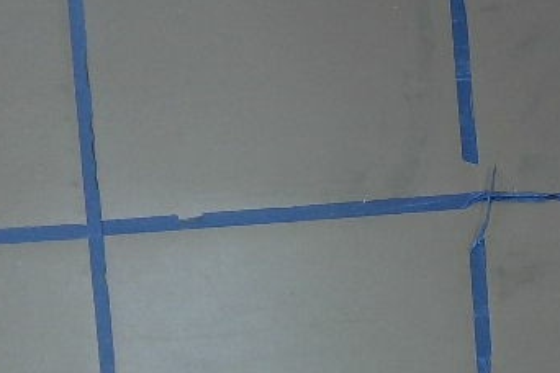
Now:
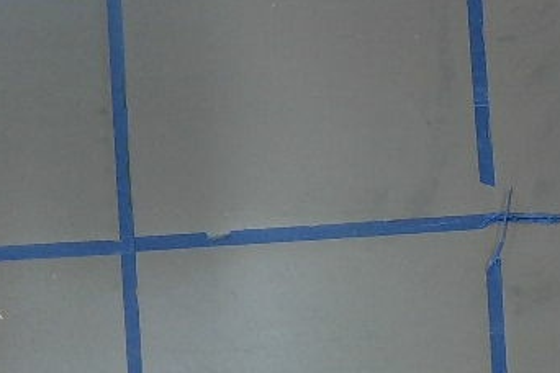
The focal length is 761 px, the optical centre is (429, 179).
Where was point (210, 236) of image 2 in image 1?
[181, 219]
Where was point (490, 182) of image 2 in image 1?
[473, 160]
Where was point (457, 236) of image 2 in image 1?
[439, 216]
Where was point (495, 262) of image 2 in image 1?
[479, 243]
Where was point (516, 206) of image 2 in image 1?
[500, 185]
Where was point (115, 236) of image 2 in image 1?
[81, 219]
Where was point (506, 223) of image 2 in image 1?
[490, 202]
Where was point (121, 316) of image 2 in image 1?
[91, 302]
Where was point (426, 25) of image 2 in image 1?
out of view
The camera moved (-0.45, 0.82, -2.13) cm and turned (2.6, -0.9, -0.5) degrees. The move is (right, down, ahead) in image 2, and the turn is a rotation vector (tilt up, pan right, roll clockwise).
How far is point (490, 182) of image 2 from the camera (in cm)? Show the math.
Match in image 1: (473, 160)
Lens distortion: small
Without the rotation = (473, 160) rotated by (-2.6, 0.9, 0.5) degrees = (485, 195)
Parallax in y = 195 - 182 = 13 px
Pixels from centre = 195 - 179 = 16 px
Depth = (focal length * move down - pixels from centre * move ahead) / parallax = (761 * 0.82 - 16 * (-2.13)) / 13 = (624.02 - (-34.08)) / 13 = 658.1 / 13 = 50.6 cm
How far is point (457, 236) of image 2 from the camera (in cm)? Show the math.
Match in image 1: (439, 216)
Lens distortion: small
Without the rotation = (439, 216) rotated by (-2.6, 0.9, 0.5) degrees = (451, 251)
Parallax in y = 251 - 236 = 15 px
Pixels from centre = 251 - 179 = 72 px
Depth = (focal length * move down - pixels from centre * move ahead) / parallax = (761 * 0.82 - 72 * (-2.13)) / 15 = (624.02 - (-153.36)) / 15 = 777.38 / 15 = 51.8 cm
